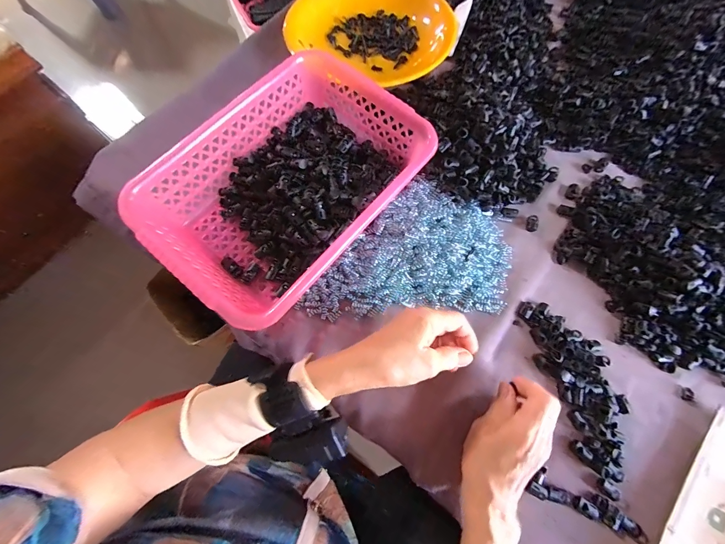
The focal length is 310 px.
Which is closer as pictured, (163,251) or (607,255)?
(163,251)

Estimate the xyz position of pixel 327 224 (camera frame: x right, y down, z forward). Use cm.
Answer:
(-3.8, -5.3, 34.2)

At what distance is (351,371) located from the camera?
252mm

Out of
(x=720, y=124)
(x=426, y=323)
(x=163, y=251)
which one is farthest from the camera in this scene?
(x=720, y=124)

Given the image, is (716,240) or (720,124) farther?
(720,124)

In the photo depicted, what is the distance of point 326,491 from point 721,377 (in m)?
0.473

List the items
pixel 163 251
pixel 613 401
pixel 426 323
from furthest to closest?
pixel 613 401, pixel 163 251, pixel 426 323

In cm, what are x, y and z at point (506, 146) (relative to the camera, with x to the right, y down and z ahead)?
(18.1, -15.8, 39.2)

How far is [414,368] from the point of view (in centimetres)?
26.3

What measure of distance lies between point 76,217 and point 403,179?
3.857ft

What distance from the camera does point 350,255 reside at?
371 mm

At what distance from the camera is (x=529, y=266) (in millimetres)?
387

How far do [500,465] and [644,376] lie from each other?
229 mm

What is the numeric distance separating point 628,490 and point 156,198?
59.2 cm

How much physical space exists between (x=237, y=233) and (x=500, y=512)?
0.394 m

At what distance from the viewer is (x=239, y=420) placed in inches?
9.89

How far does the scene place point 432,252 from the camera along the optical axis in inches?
14.40

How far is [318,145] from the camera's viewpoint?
1.288ft

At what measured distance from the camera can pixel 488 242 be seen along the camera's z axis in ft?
1.260

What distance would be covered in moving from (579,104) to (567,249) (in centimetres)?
21.6

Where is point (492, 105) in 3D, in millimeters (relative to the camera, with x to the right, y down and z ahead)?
(160, -204, 383)

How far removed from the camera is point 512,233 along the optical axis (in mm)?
398

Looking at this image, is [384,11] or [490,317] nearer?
[490,317]
